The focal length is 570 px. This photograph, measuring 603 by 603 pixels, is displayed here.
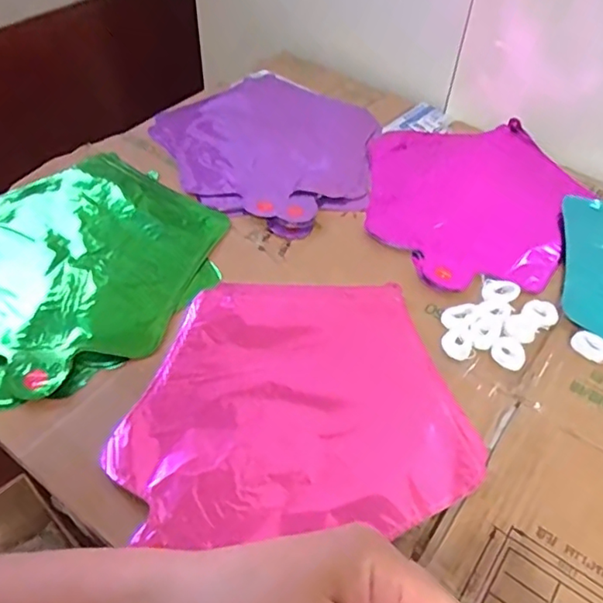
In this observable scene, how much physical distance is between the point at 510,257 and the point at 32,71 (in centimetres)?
84.0

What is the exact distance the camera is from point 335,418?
1.318 feet

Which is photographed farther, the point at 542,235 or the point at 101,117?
the point at 101,117

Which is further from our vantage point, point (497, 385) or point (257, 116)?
point (257, 116)

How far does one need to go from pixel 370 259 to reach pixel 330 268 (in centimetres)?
3.9

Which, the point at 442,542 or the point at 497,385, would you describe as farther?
the point at 497,385

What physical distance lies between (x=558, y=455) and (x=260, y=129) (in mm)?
440

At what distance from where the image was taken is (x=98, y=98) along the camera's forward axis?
1.135 meters

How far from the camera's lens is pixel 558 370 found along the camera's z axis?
0.438 metres

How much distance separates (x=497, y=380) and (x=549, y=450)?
0.062 m

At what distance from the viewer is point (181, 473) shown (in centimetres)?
36.5

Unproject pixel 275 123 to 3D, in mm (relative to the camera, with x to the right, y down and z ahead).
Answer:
(-29, -199, 641)

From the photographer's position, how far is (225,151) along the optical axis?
2.006 feet

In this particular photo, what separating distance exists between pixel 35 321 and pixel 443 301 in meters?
0.328

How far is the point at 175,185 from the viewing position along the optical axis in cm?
57.5

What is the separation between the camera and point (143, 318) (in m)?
0.454

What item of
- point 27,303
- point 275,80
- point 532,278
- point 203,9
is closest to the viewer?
point 27,303

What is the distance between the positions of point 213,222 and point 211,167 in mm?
85

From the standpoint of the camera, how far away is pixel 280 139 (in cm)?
62.2

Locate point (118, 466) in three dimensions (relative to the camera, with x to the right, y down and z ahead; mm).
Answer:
(-117, 106, 368)

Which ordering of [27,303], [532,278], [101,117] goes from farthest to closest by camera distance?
[101,117], [532,278], [27,303]

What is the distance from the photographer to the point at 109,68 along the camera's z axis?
110.6 cm

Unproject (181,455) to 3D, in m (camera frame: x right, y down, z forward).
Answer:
(-0.078, 0.100, 0.373)
